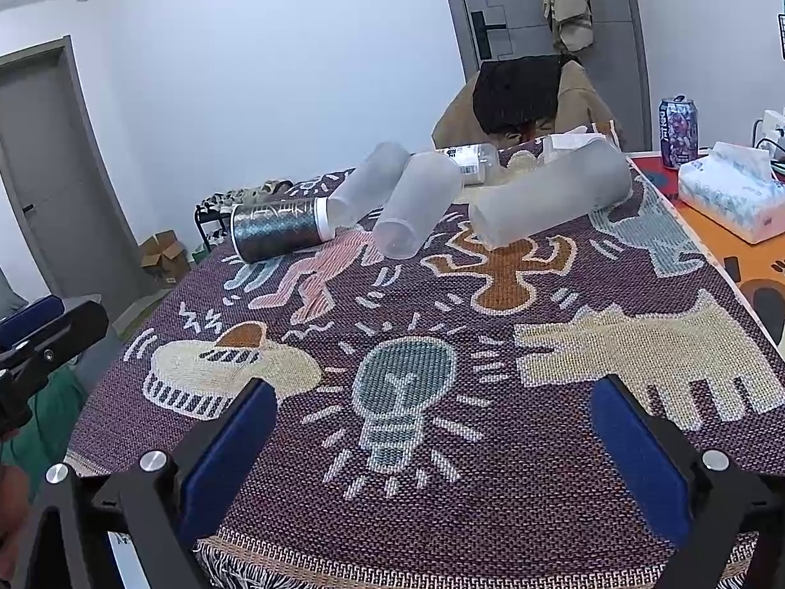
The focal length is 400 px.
Toward the patterned woven cloth @ 432,499, how far does the drink can @ 680,138 need to go in each camera direction: left/right, up/down, forward/back?
=> 38.4 centimetres left / 32.9 centimetres down / 30.2 centimetres back
If the fingers spread to 4 centimetres, is the frosted cup @ 429,184 narrow enough for them? Write 1 for yes and 0 for no.
=> 0
Given that the frosted cup @ 429,184 won't move, must the drink can @ 680,138 go left or right to reach it?
=> left
Depth relative to the camera, the patterned woven cloth @ 432,499 vs the frosted cup @ 429,184: closer or farther?
=> closer
For the patterned woven cloth @ 432,499 to reach the frosted cup @ 429,184, which vertical direction in the image does it need to move?
=> up
